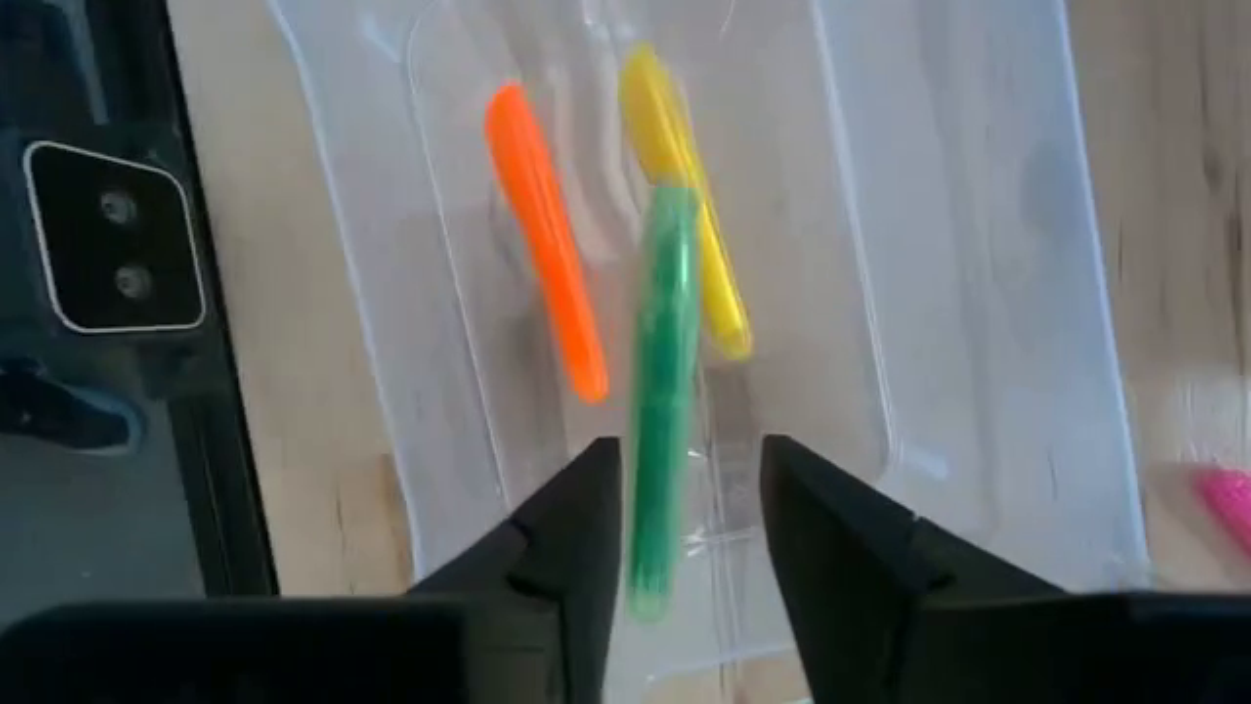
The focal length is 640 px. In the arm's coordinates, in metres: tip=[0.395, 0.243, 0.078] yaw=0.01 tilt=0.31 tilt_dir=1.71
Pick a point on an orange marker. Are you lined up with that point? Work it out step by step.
Orange marker: pixel (548, 233)
Going straight down, the gripper lands at: (681, 403)
Offset right in the picture: about -0.037 m
Offset up in the picture: about 0.048 m
Picture right, in the arm's axes = (cos(yaw), sin(yaw)) = (cos(0.01), sin(0.01)) = (1.000, 0.010)
Picture up, in the arm's axes = (-sin(yaw), cos(yaw)) = (-0.010, 1.000)
Move = offset right * picture right + offset up * picture up = -0.037 * (1.000, 0.010) + 0.048 * (-0.010, 1.000) = (-0.037, 0.048) m
Target = tip + move = (0.395, 0.243) + (-0.037, 0.048) = (0.358, 0.291) m
Length of the move = sqrt((-0.037)^2 + 0.048^2) = 0.061 m
Lined up (within 0.02 m)? 0.061 >= 0.02, so no
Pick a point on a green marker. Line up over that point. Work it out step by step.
Green marker: pixel (661, 392)
Going straight down, the gripper lands at: (681, 403)
Offset right in the picture: about -0.006 m
Offset up in the picture: about 0.008 m
Picture right, in the arm's axes = (cos(yaw), sin(yaw)) = (cos(0.01), sin(0.01)) = (1.000, 0.010)
Picture up, in the arm's axes = (-sin(yaw), cos(yaw)) = (-0.010, 1.000)
Move = offset right * picture right + offset up * picture up = -0.006 * (1.000, 0.010) + 0.008 * (-0.010, 1.000) = (-0.006, 0.008) m
Target = tip + move = (0.395, 0.243) + (-0.006, 0.008) = (0.389, 0.251) m
Length of the move = sqrt((-0.006)^2 + 0.008^2) = 0.010 m
Lined up to begin with (within 0.02 m)? 0.010 < 0.02, so yes
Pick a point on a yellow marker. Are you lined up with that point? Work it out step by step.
Yellow marker: pixel (667, 139)
Going straight down, the gripper lands at: (681, 403)
Offset right in the picture: about -0.004 m
Offset up in the picture: about 0.075 m
Picture right, in the arm's axes = (cos(yaw), sin(yaw)) = (cos(0.01), sin(0.01)) = (1.000, 0.010)
Picture up, in the arm's axes = (-sin(yaw), cos(yaw)) = (-0.010, 1.000)
Move = offset right * picture right + offset up * picture up = -0.004 * (1.000, 0.010) + 0.075 * (-0.010, 1.000) = (-0.005, 0.075) m
Target = tip + move = (0.395, 0.243) + (-0.005, 0.075) = (0.390, 0.318) m
Length of the move = sqrt((-0.005)^2 + 0.075^2) = 0.075 m
Lined up (within 0.02 m)? 0.075 >= 0.02, so no
